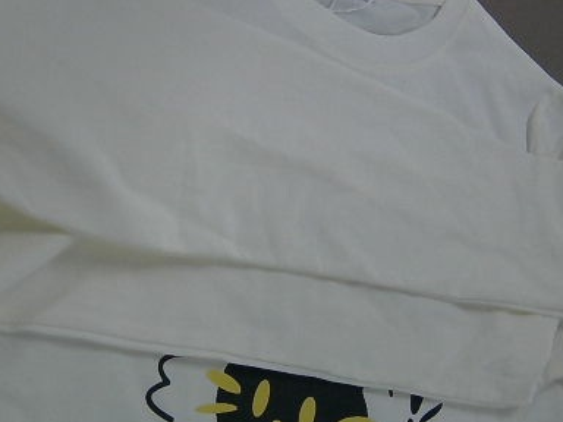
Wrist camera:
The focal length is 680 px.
Does pixel 200,293 appear deeper in the image than pixel 374,13? Format: JSON
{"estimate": false}
Does pixel 233,156 appear deeper in the image than pixel 478,257? Format: JSON
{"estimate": false}
Does pixel 371,180 appear deeper in the image than pixel 96,115? Format: JSON
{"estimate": true}
Straight-line distance, pixel 233,156 to pixel 371,180, in centimeters? Roughly is fine. Format: JSON
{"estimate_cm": 10}
How far from the camera would you say pixel 181,312 is, in centimeters? Roughly is fine. Format: JSON
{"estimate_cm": 34}
